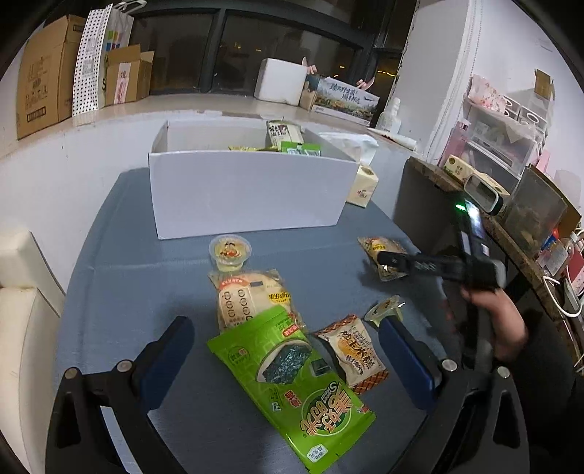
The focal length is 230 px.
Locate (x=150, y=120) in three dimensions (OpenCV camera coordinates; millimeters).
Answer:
(-285, -274, 343)

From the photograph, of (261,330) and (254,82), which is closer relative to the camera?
(261,330)

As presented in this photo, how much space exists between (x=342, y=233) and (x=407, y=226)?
72.5cm

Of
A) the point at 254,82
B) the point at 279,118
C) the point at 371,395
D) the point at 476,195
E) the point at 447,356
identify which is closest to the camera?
the point at 371,395

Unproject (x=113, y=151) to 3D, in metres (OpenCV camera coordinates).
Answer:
(-0.384, -0.223, 0.345)

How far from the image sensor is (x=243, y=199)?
0.28 m

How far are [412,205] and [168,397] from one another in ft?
3.26

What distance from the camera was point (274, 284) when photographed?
236 mm

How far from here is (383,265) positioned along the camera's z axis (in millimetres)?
277

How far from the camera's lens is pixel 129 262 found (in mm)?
226

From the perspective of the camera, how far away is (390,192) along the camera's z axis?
28.94 inches

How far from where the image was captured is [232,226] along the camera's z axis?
0.987ft

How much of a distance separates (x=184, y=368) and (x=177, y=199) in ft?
0.60

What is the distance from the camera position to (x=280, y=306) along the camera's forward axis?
21.0cm

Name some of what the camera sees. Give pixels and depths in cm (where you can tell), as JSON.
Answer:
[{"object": "clear cracker pack", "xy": [247, 295]}, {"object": "blue counter", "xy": [121, 291], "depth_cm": 19.6}, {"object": "jelly cup", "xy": [230, 252], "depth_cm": 24.1}, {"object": "white box", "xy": [247, 189], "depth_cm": 26.8}, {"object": "glossy green seaweed bag", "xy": [292, 382], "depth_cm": 16.0}]

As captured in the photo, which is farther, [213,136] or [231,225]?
[213,136]

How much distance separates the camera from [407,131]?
694 mm

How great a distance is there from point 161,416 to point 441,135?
1.01 metres
